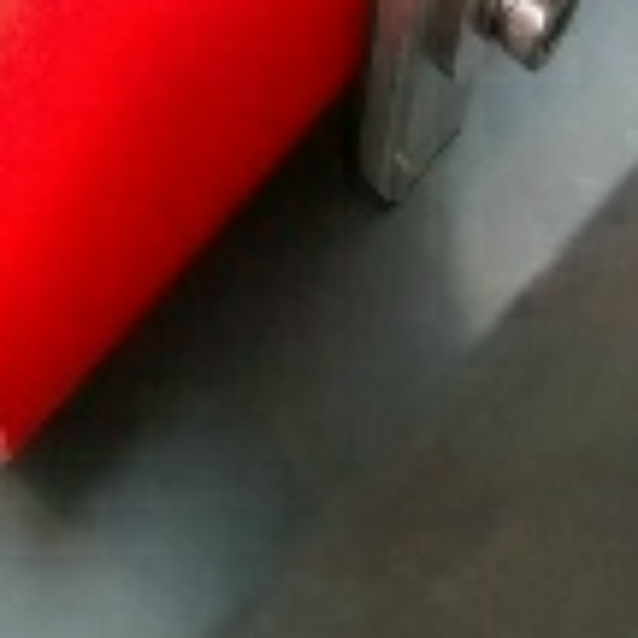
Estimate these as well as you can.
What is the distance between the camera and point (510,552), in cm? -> 9 cm.
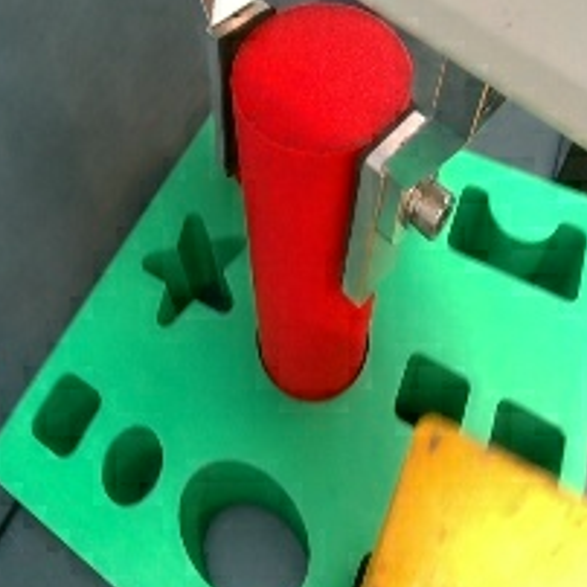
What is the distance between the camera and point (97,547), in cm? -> 18 cm.
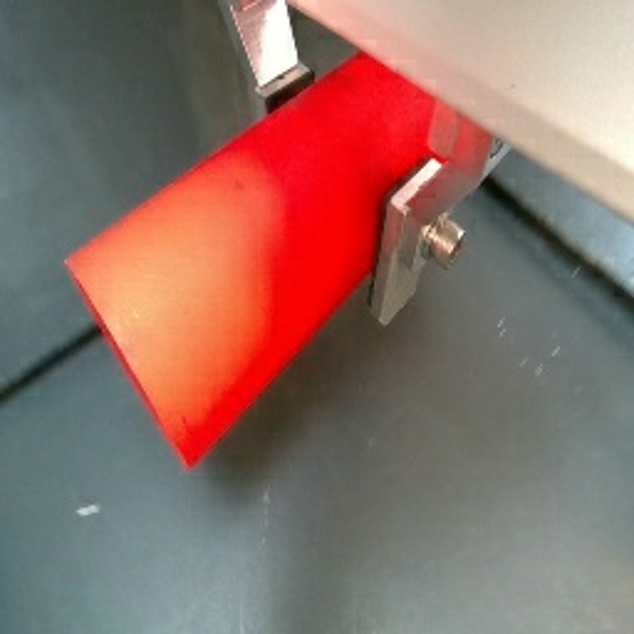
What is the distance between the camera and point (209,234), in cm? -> 10 cm.
